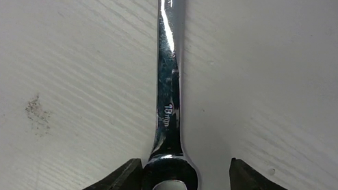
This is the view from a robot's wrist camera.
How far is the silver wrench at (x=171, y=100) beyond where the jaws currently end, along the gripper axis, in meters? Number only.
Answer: 0.024
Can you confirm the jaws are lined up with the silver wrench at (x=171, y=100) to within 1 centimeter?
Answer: No.
